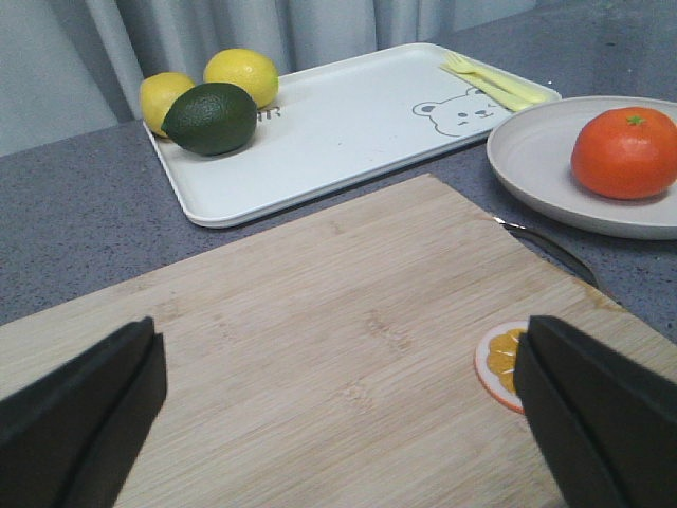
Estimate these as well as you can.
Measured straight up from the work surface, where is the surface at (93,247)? Its height is 0.0 centimetres.
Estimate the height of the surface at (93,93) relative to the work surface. Its height is 3.7 centimetres.
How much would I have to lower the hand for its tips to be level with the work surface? The drop is 13.6 centimetres.
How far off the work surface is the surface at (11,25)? Its height is 11.8 centimetres.
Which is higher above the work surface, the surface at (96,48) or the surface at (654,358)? It's the surface at (96,48).
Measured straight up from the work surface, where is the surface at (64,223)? It's 0.0 centimetres up.
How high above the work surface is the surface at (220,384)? Its height is 1.5 centimetres.
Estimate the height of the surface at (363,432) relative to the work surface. Its height is 1.6 centimetres.
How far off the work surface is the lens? The camera is at 23.2 centimetres.
